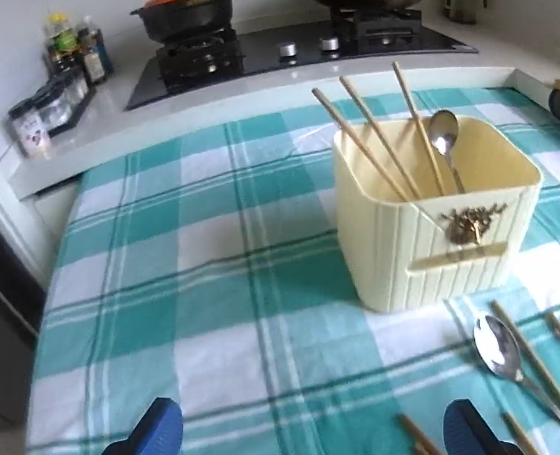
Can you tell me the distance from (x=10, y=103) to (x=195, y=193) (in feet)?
1.739

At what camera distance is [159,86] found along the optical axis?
0.763 m

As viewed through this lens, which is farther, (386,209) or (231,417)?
(231,417)

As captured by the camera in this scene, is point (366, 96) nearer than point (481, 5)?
Yes

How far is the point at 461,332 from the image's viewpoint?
30.9 cm

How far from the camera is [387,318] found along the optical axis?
33.3 centimetres

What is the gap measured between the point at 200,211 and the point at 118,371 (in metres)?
0.233

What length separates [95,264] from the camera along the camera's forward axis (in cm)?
46.0

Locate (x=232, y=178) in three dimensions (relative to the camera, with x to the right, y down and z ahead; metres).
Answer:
(-0.067, -0.070, 0.545)

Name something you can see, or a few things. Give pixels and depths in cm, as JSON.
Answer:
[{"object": "checked cloth", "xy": [220, 324], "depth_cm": 35.6}]

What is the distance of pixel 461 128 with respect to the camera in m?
0.356

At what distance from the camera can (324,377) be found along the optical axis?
0.300 m

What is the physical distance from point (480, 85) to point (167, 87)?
2.088 feet

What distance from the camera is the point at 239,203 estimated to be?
496 millimetres

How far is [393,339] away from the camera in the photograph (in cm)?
31.6

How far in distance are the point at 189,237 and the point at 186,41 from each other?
56.9cm

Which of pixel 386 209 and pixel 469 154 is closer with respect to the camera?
pixel 386 209

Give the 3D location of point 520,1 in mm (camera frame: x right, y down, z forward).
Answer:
(635, -678, 796)
